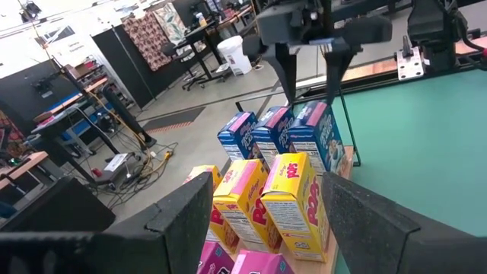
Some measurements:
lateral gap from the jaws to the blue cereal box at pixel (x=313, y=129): 8.0 centimeters to the right.
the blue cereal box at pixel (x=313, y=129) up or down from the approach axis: Down.
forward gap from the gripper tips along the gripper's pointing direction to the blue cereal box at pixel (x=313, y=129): 21.5 centimeters.
